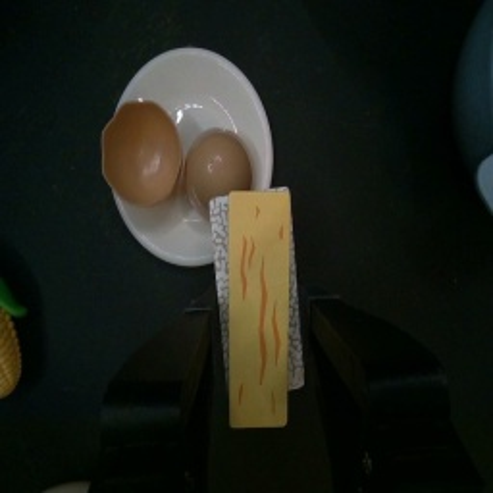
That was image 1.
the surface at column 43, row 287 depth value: 21.1 cm
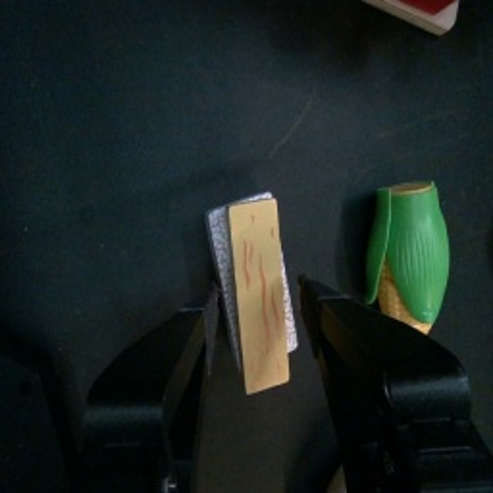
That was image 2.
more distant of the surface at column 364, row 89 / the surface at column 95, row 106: the surface at column 364, row 89
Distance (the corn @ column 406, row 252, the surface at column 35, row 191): 23.2 cm
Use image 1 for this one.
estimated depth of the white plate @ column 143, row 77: 19.0 cm
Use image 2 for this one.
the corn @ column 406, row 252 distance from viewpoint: 19.4 cm
